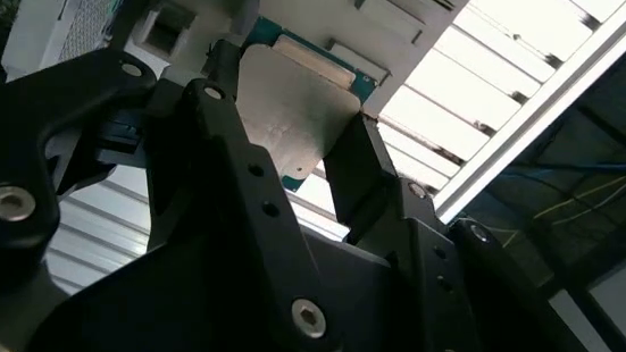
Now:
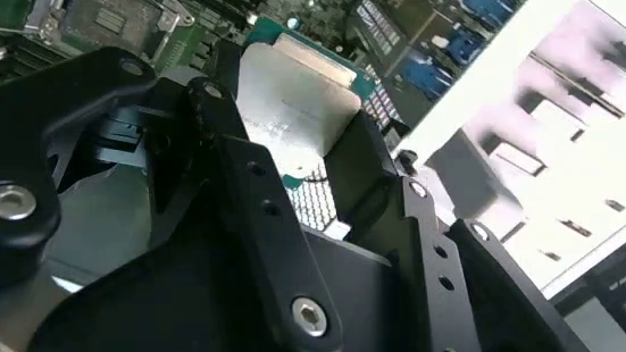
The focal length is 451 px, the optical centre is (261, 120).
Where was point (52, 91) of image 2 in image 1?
on the gripper
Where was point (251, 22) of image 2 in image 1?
out of view
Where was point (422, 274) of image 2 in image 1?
on the gripper
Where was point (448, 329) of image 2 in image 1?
on the gripper
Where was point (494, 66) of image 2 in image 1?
out of view
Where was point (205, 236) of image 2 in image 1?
on the gripper
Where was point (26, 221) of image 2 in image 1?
on the gripper
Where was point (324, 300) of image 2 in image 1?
on the gripper
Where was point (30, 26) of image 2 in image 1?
out of view
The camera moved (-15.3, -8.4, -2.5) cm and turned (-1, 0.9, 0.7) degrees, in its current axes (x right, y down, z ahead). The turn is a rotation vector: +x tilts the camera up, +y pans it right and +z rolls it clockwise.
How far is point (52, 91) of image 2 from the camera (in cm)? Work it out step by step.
Same point in image 1: it moves with the camera, so can't triangulate
Depth by eye ~ 8.6 cm
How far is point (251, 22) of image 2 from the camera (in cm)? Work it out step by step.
Same point in image 1: out of view, so can't triangulate
Depth by eye ~ 30.6 cm
